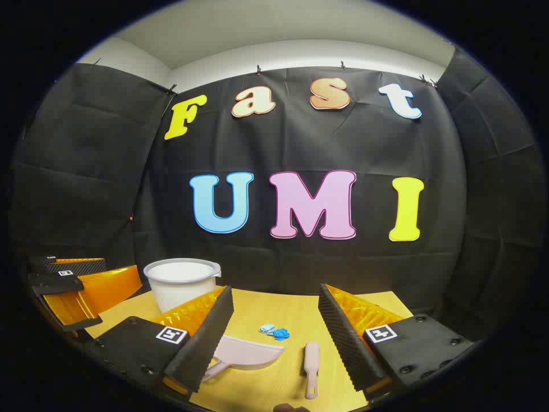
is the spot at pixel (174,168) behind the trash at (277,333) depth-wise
Yes
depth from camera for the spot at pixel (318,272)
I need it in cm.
69 centimeters.
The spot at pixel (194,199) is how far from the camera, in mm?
Its depth is about 823 millimeters.
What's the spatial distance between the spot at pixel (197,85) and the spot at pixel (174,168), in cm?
About 70 centimeters.
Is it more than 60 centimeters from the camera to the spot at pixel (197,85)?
Yes
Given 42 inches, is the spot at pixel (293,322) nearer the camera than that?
Yes
